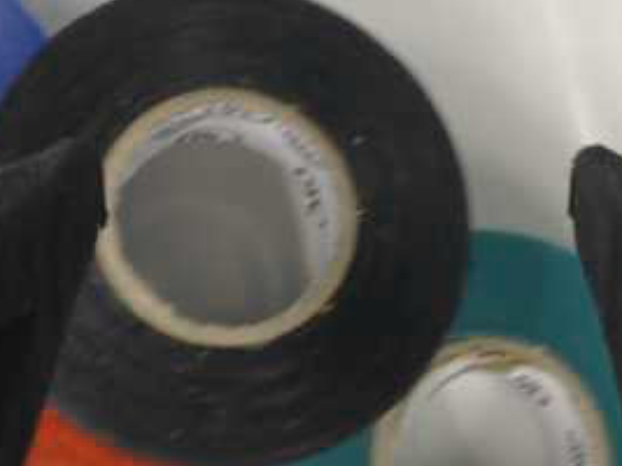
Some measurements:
From this vantage point, how far off is point <57, 5>? Spell it out.
Twenty-six centimetres.
From this vantage point, how far off is the black roll at pixel <234, 231>? Spell it out.
Twenty-five centimetres.
From this vantage point, how far off is the teal roll at pixel <502, 453>? Spell it out.
Twenty-five centimetres.
From this vantage point, how far off is point <80, 355>? Spell it out.
Twenty-one centimetres.
